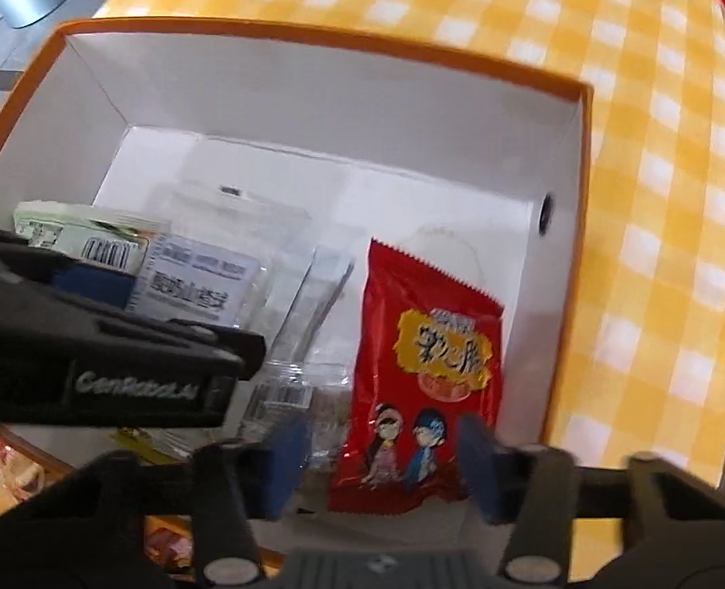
Need the farther of point (175, 505) and point (73, 221) from the camera.
Answer:
Point (73, 221) is deeper.
Distance from camera: which is greater, point (699, 499) or the red snack packet located at (433, 375)?
Answer:
Farther: the red snack packet located at (433, 375)
Between point (394, 90) and point (427, 219), what's closest to the camera?
Answer:
Point (394, 90) is in front.
Where along the depth axis is point (297, 185), counting from the camera?
Answer:
It's roughly 31.3 centimeters from the lens.
